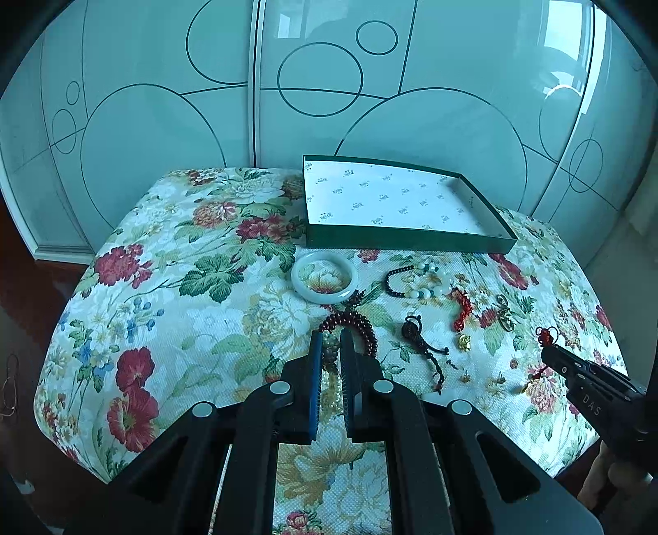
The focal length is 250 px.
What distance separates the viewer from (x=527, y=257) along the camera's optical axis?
352 mm

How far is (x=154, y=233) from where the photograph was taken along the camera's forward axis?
28.9 centimetres

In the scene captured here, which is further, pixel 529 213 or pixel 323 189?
pixel 529 213

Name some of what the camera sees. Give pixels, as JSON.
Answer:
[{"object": "pearl strand", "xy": [332, 355]}]

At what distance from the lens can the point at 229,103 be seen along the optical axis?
367 mm

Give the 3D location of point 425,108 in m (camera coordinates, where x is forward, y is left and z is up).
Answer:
(0.372, -0.175, 0.312)

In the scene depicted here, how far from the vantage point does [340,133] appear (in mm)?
424

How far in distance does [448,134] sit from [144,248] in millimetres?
558

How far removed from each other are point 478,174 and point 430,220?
0.24 meters

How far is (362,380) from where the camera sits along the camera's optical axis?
0.08m

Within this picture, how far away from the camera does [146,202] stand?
1.093 feet

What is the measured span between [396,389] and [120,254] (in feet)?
1.20

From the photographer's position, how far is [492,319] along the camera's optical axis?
0.26m

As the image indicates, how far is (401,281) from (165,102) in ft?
1.80

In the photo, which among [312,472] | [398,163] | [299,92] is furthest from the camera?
[398,163]

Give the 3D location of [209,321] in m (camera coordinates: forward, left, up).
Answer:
(0.218, 0.116, -0.044)

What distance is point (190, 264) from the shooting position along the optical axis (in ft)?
0.86

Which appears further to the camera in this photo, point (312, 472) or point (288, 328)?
point (288, 328)
